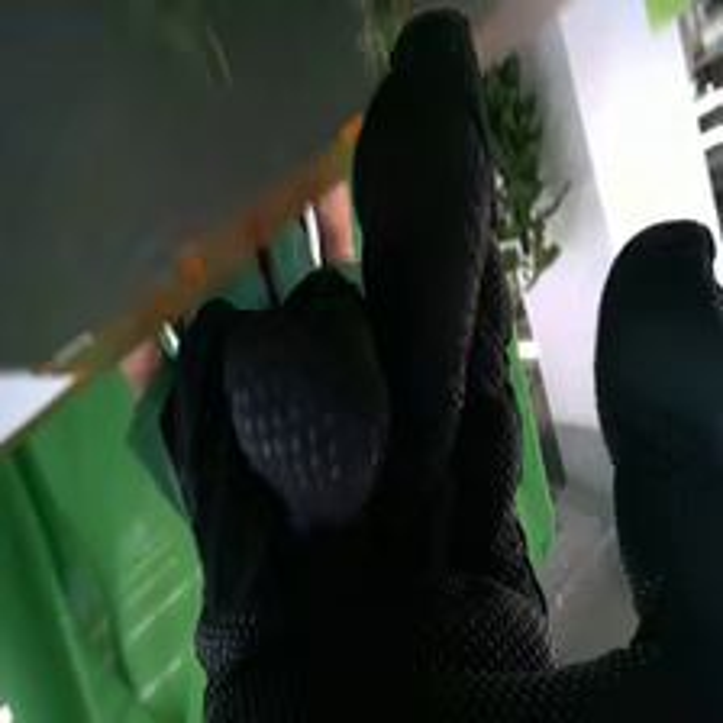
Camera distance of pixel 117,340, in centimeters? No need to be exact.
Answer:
About 33 cm
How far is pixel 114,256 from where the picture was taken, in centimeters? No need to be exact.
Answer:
About 22 cm
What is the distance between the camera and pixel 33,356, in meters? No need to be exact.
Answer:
About 0.25 m
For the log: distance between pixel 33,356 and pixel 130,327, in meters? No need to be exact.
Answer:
About 0.08 m
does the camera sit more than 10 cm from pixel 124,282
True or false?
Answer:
True
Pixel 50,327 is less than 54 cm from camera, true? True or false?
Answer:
True
